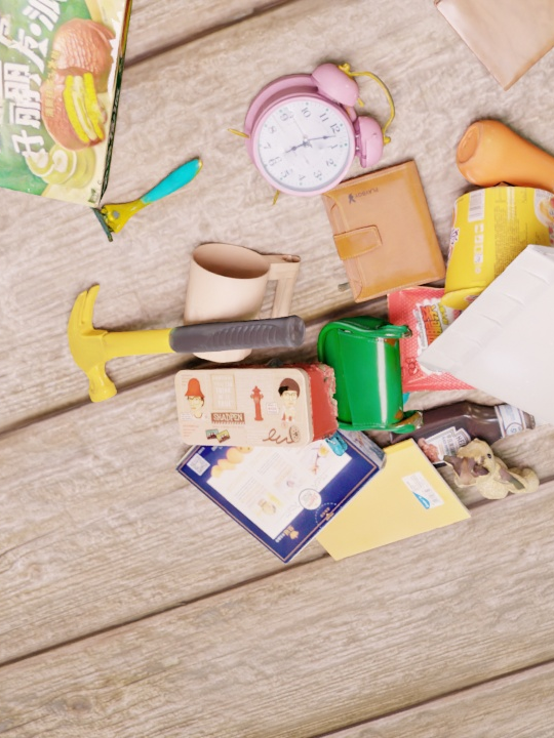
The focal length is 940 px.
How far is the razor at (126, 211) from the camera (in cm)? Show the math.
Opposite edges: (96, 218), (202, 165)
Real size across the line of sight ≈ 12.2 cm
Size in pixels = √((202 - 96)² + (218 - 165)²) = 119 px
Depth = focal length · real size / size in pixels = 940 · 12.2 / 119 = 96.4 cm
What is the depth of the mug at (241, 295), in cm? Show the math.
Opposite edges: (232, 244), (232, 362)
Real size across the line of sight ≈ 12.9 cm
Size in pixels = 362 - 244 = 118 px
Depth = focal length · real size / size in pixels = 940 · 12.9 / 118 = 102.8 cm
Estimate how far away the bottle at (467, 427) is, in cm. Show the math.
Opposite edges: (380, 444), (535, 424)
Real size across the line of sight ≈ 19.1 cm
Size in pixels = √((535 - 380)² + (444 - 424)²) = 156 px
Depth = focal length · real size / size in pixels = 940 · 19.1 / 156 = 115.1 cm
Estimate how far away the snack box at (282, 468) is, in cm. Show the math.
Opposite edges: (178, 464), (383, 464)
Real size across the line of sight ≈ 24.4 cm
Size in pixels = 383 - 178 = 205 px
Depth = focal length · real size / size in pixels = 940 · 24.4 / 205 = 111.9 cm
